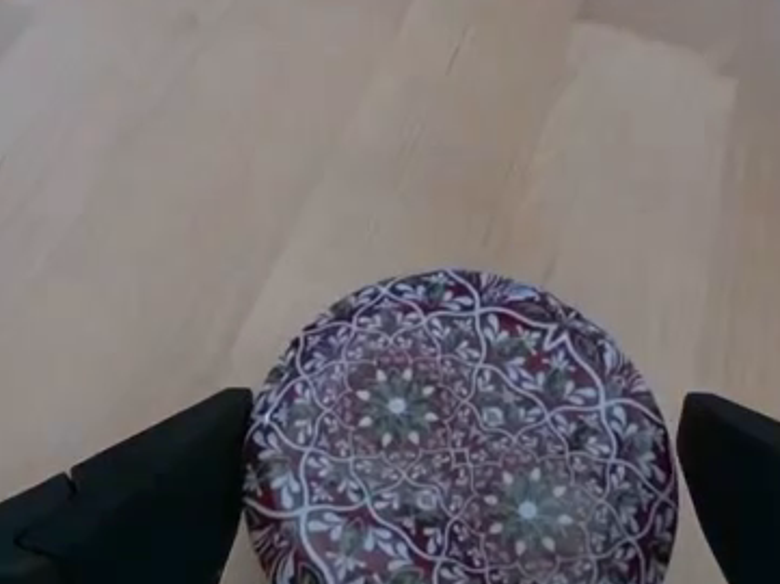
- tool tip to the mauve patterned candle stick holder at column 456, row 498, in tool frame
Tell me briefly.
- 0.2 cm left, 0.3 cm down and 1.6 cm back to get there.
